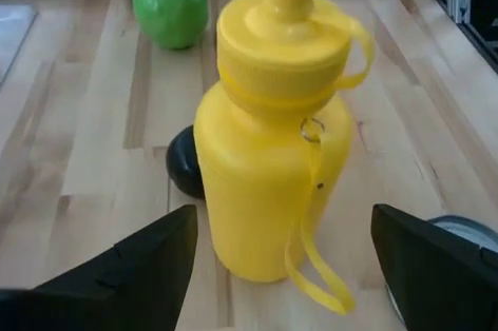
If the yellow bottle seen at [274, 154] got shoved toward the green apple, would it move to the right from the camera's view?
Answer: no
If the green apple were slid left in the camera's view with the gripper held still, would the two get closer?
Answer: no
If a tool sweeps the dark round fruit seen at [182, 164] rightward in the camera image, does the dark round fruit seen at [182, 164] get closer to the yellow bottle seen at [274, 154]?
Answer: yes
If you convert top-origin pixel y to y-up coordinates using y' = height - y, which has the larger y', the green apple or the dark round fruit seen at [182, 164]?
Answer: the green apple
